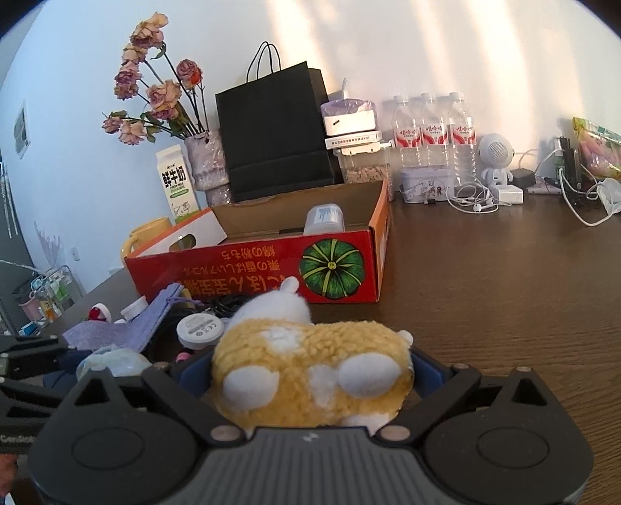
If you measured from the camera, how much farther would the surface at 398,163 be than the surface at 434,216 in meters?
0.14 m
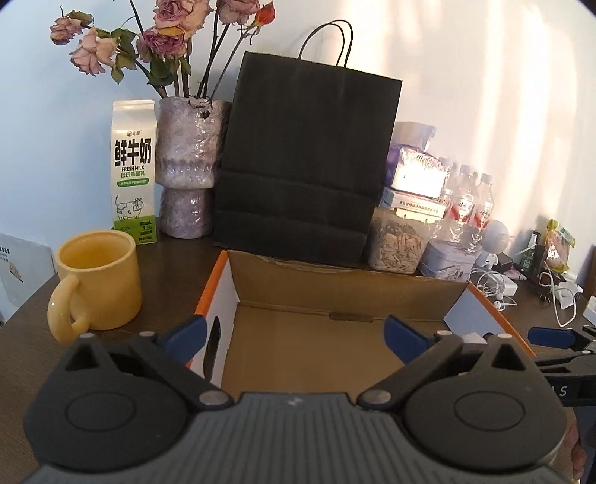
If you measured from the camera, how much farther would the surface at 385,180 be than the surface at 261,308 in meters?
0.09 m
